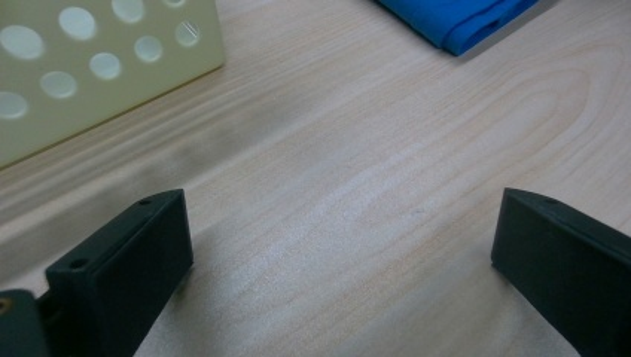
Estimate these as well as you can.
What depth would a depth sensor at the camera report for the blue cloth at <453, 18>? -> about 14.0 cm
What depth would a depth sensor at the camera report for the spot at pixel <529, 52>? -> about 14.9 cm
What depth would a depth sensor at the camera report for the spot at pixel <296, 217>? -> about 10.4 cm
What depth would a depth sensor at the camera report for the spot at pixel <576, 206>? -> about 10.7 cm
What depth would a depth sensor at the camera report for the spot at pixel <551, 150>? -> about 11.9 cm
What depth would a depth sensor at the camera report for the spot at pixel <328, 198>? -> about 10.8 cm
